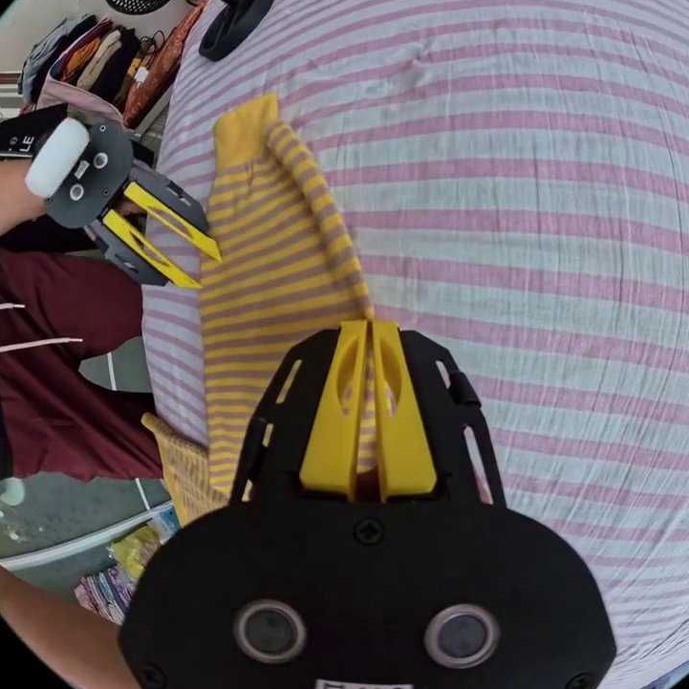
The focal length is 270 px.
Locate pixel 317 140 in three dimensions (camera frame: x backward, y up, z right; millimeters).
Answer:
(-155, 142, -23)

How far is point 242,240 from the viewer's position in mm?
199

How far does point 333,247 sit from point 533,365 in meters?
0.13

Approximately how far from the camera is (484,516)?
0.151 feet

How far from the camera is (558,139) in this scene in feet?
0.27

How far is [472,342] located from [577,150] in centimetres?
12.4

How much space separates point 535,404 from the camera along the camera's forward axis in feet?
0.40

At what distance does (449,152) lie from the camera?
11.6 cm

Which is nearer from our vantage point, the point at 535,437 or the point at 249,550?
the point at 249,550

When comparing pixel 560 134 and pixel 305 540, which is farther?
pixel 560 134

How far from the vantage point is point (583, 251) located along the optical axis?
94 mm

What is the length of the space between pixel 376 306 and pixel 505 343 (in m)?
0.08

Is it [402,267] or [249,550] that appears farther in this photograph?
[402,267]

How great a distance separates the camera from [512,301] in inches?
4.69

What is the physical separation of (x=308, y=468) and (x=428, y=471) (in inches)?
1.23

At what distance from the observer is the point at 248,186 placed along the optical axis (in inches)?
7.18

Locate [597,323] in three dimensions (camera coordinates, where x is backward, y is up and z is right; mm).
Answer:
(-97, 8, 129)

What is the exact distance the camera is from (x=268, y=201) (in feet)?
0.58

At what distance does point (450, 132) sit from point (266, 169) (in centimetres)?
13.8

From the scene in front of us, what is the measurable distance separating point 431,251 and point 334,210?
0.212 feet

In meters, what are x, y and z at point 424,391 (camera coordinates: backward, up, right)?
(-0.083, -0.015, 0.026)

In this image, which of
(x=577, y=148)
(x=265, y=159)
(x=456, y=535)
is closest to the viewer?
(x=456, y=535)

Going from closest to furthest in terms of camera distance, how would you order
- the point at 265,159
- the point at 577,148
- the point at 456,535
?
the point at 456,535 → the point at 577,148 → the point at 265,159
